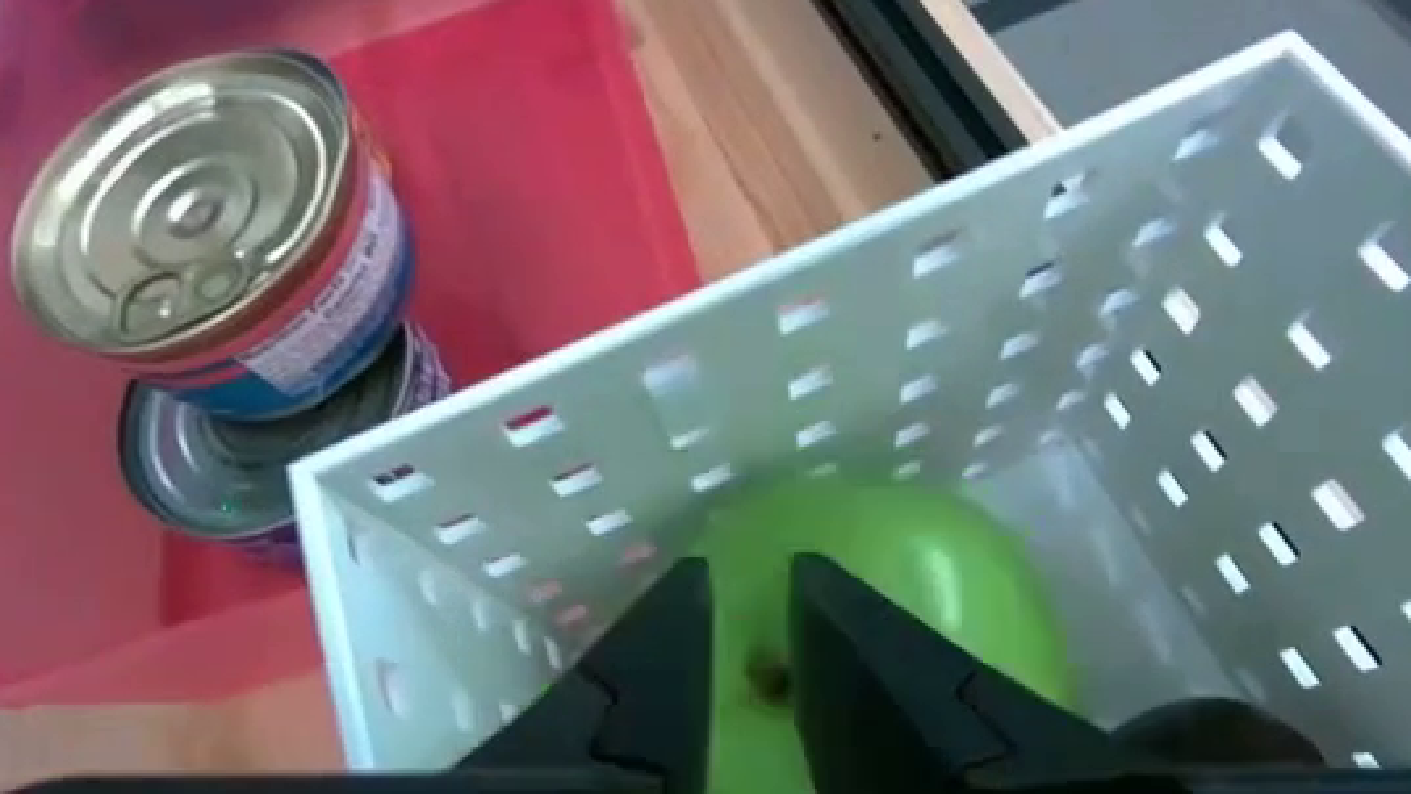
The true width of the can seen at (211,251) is 0.081 m.
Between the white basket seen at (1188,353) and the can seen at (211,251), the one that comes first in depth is the white basket.
